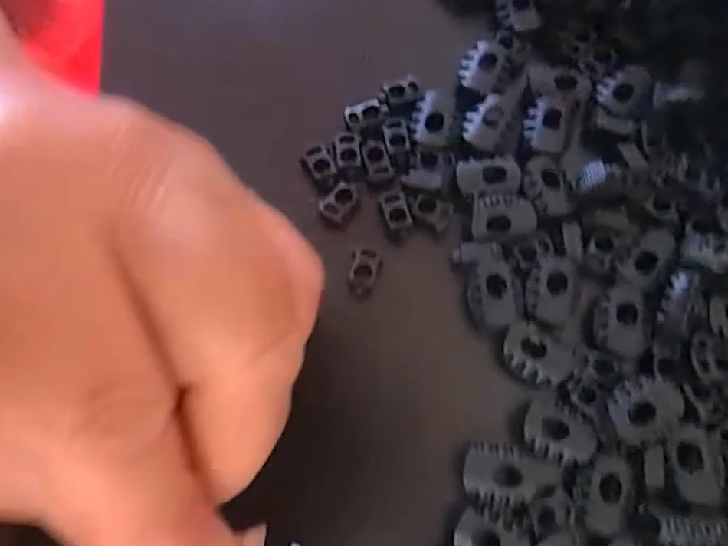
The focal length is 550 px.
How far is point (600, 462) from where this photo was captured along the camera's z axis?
0.529 ft

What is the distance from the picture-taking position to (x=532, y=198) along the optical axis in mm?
182

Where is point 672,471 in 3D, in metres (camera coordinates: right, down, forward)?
(0.089, 0.057, 0.159)

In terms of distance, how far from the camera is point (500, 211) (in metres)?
0.180

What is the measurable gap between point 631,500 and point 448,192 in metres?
0.108

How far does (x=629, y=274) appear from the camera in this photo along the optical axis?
17.5 centimetres

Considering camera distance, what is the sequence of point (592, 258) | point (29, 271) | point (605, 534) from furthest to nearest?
point (592, 258), point (605, 534), point (29, 271)

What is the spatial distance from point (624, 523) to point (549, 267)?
0.077 metres

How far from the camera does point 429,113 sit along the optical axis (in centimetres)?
19.0

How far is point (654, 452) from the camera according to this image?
0.161 metres

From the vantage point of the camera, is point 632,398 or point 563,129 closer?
point 632,398

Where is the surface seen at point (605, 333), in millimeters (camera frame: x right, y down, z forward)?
(75, 19, 172)

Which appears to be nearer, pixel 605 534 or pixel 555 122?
pixel 605 534

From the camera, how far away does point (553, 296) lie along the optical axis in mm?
175

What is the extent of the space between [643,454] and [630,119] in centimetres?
11.0

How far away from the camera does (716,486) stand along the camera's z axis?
15.6cm

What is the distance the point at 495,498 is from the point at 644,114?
0.137 metres

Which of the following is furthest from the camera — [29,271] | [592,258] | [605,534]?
[592,258]

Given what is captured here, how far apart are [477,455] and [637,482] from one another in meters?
0.047

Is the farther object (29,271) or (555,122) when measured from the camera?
(555,122)

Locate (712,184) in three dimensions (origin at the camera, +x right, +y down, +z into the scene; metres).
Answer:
(0.114, -0.029, 0.181)

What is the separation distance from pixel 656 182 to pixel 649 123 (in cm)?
2.1

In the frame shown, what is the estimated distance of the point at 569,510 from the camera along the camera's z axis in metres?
0.160
